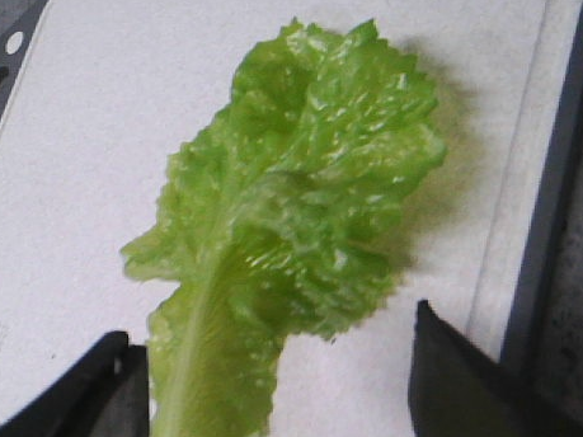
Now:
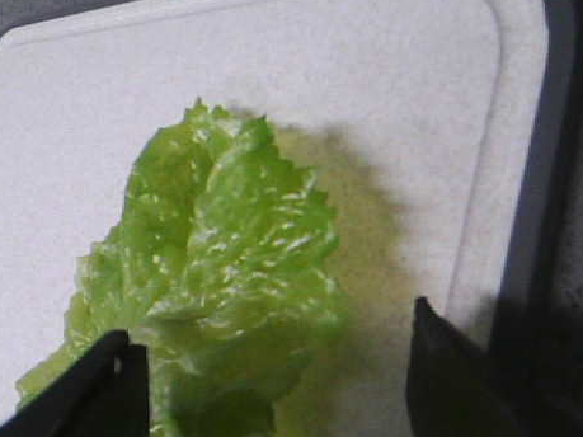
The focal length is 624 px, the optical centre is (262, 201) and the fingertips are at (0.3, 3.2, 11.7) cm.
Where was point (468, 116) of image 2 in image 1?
[525, 25]
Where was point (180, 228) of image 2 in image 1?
[279, 118]
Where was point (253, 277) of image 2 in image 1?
[359, 139]
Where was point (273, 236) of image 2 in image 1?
[377, 108]
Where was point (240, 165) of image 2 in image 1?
[353, 55]
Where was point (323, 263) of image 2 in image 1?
[424, 118]
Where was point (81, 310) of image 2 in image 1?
[174, 196]
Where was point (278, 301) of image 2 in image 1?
[381, 154]
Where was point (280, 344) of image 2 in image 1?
[382, 180]
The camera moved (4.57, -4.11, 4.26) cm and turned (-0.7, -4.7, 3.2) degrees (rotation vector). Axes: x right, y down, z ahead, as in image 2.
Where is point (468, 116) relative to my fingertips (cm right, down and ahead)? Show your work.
In image 1: (525, 25)
Lens distortion: small
Without the rotation = (525, 25) rotated by (0.7, 4.7, -3.2) degrees = (578, -7)
Shift in y = -7 - 116 = -123 px
Pixels from centre = -7 - 201 = -208 px
Depth = (focal length * move down - pixels from centre * move ahead) / shift = (624 * (-4.11) - (-208) * 4.26) / (-123) = (-2564.64 - (-886.08)) / (-123) = -1678.56 / (-123) = 13.6 cm
Right of the camera = (x - centre x) * depth / focal length = (468 - 262) * 13.6 / 624 = 4.5 cm
Down from the camera = (y - centre y) * depth / focal length = (116 - 201) * 13.6 / 624 = -1.9 cm
From the fingertips = (right, down, depth) - fingertips = (4.5, -1.9, 13.6) - (0.3, 3.2, 11.7) = (4.2, -5.1, 1.9) cm
Between the fingers? no
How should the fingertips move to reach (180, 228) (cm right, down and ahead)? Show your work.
In image 1: (279, 118)
Lens distortion: small
Without the rotation = (279, 118) rotated by (0.7, 4.7, -3.2) degrees = (326, 108)
Shift in x = 326 - 180 = 146 px
Pixels from centre = 326 - 262 = 64 px
Depth = (focal length * move right - pixels from centre * move ahead) / shift = (624 * 4.57 - 64 * 4.26) / 146 = (2851.68 - 272.64) / 146 = 2579.04 / 146 = 17.7 cm
Right of the camera = (x - centre x) * depth / focal length = (180 - 262) * 17.7 / 624 = -2.3 cm
Down from the camera = (y - centre y) * depth / focal length = (228 - 201) * 17.7 / 624 = 0.8 cm
From the fingertips = (right, down, depth) - fingertips = (-2.3, 0.8, 17.7) - (0.3, 3.2, 11.7) = (-2.6, -2.4, 6.0) cm
Between the fingers? no
